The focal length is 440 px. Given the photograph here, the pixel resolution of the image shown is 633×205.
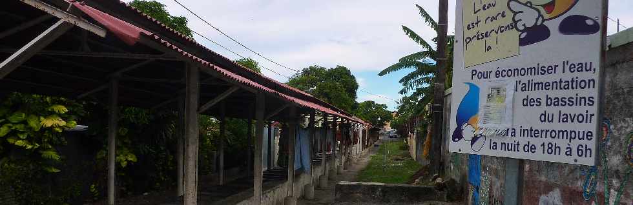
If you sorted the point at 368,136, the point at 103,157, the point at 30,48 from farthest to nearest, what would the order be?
the point at 368,136 > the point at 103,157 > the point at 30,48

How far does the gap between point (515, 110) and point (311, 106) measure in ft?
22.0

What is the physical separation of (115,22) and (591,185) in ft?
13.8

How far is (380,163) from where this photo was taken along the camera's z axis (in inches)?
961

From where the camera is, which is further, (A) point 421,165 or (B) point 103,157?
(A) point 421,165

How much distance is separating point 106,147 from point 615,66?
8714 mm

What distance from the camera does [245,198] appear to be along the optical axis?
8.18 metres

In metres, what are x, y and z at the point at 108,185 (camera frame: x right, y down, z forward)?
(-3.66, 1.46, 7.75)

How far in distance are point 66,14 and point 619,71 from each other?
4349mm

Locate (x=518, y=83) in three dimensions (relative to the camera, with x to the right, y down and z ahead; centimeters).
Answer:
(98, -9, 212)

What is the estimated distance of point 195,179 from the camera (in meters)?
5.56

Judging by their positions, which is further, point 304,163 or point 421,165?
point 421,165

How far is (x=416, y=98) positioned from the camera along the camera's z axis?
45.1 feet

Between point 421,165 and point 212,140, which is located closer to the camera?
point 212,140

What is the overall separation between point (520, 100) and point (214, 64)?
559 centimetres

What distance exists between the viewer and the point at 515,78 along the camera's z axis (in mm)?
2143

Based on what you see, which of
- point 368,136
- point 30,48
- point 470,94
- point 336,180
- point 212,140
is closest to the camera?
point 470,94

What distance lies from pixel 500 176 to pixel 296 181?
658 centimetres

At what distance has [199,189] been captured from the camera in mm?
9547

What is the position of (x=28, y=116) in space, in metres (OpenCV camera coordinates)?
(-4.70, 0.23, 7.16)

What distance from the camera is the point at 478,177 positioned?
7.29 meters

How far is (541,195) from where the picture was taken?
4637 millimetres

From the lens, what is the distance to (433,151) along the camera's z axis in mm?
10656
